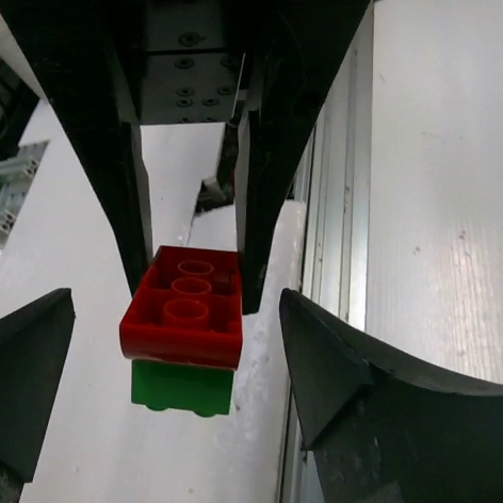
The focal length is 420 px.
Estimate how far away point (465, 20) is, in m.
0.509
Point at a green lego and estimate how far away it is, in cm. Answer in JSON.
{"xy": [182, 389], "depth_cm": 12.3}
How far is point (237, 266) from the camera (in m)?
0.151
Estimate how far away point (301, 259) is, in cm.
45.6
